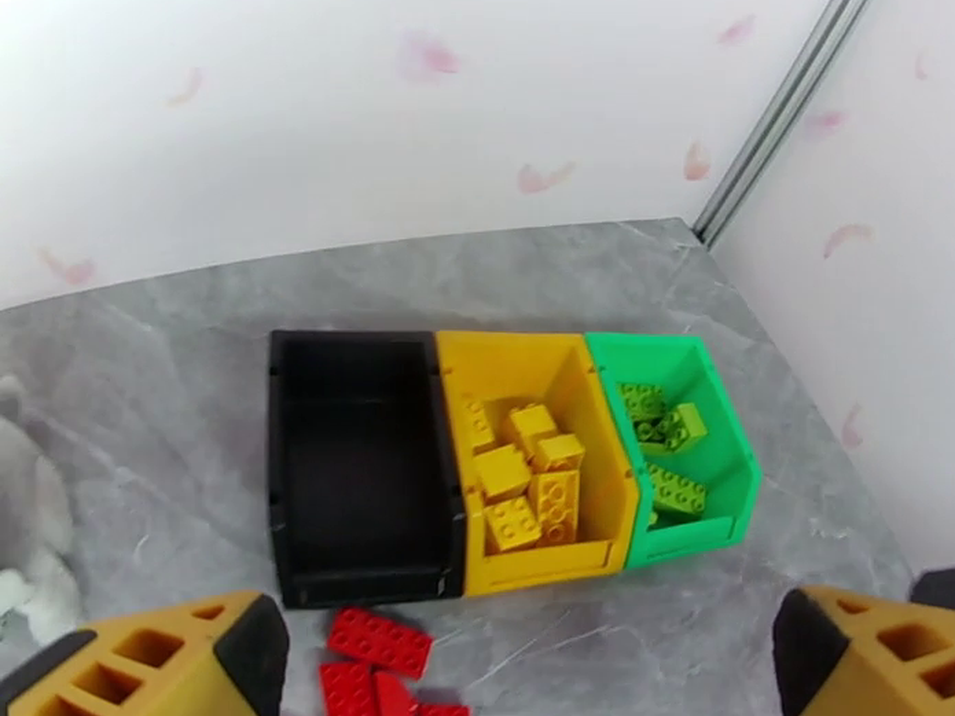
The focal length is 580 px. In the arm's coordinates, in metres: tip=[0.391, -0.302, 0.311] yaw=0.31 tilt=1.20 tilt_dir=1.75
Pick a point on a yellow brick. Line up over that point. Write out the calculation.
Yellow brick: pixel (502, 469)
Where the gripper would land: (387, 703)
Error right in the picture ~ 0.066 m
Error up in the picture ~ 0.176 m
Picture right, in the arm's axes = (cos(yaw), sin(yaw)) = (cos(0.31), sin(0.31)) = (0.952, 0.305)
Picture up, in the arm's axes = (-sin(yaw), cos(yaw)) = (-0.305, 0.952)
Move = error right * picture right + error up * picture up = 0.066 * (0.952, 0.305) + 0.176 * (-0.305, 0.952) = (0.009, 0.188) m
New position = tip + move = (0.391, -0.302) + (0.009, 0.188) = (0.400, -0.114) m
Distance to move = sqrt(0.009**2 + 0.188**2) = 0.188 m
Lined up before the move (within 0.02 m)? 0.188 >= 0.02, so no
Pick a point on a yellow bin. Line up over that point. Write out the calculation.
Yellow bin: pixel (506, 373)
Where the gripper would land: (387, 703)
Error right in the picture ~ 0.065 m
Error up in the picture ~ 0.259 m
Picture right, in the arm's axes = (cos(yaw), sin(yaw)) = (cos(0.31), sin(0.31)) = (0.952, 0.305)
Picture up, in the arm's axes = (-sin(yaw), cos(yaw)) = (-0.305, 0.952)
Move = error right * picture right + error up * picture up = 0.065 * (0.952, 0.305) + 0.259 * (-0.305, 0.952) = (-0.017, 0.266) m
New position = tip + move = (0.391, -0.302) + (-0.017, 0.266) = (0.374, -0.036) m
Distance to move = sqrt((-0.017)**2 + 0.266**2) = 0.267 m
Lined up before the move (within 0.02 m)? 0.267 >= 0.02, so no
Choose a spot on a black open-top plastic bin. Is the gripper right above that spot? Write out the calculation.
Black open-top plastic bin: pixel (368, 511)
Where the gripper would land: (387, 703)
Error right in the picture ~ -0.023 m
Error up in the picture ~ 0.141 m
Picture right, in the arm's axes = (cos(yaw), sin(yaw)) = (cos(0.31), sin(0.31)) = (0.952, 0.305)
Picture up, in the arm's axes = (-sin(yaw), cos(yaw)) = (-0.305, 0.952)
Move = error right * picture right + error up * picture up = -0.023 * (0.952, 0.305) + 0.141 * (-0.305, 0.952) = (-0.065, 0.127) m
New position = tip + move = (0.391, -0.302) + (-0.065, 0.127) = (0.326, -0.175) m
Distance to move = sqrt((-0.065)**2 + 0.127**2) = 0.143 m
Lined up (within 0.02 m)? 0.143 >= 0.02, so no
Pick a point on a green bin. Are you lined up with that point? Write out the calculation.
Green bin: pixel (678, 364)
Where the gripper would land: (387, 703)
Error right in the picture ~ 0.223 m
Error up in the picture ~ 0.296 m
Picture right, in the arm's axes = (cos(yaw), sin(yaw)) = (cos(0.31), sin(0.31)) = (0.952, 0.305)
Picture up, in the arm's axes = (-sin(yaw), cos(yaw)) = (-0.305, 0.952)
Move = error right * picture right + error up * picture up = 0.223 * (0.952, 0.305) + 0.296 * (-0.305, 0.952) = (0.122, 0.350) m
New position = tip + move = (0.391, -0.302) + (0.122, 0.350) = (0.513, 0.048) m
Distance to move = sqrt(0.122**2 + 0.350**2) = 0.371 m
Lined up (within 0.02 m)? 0.371 >= 0.02, so no
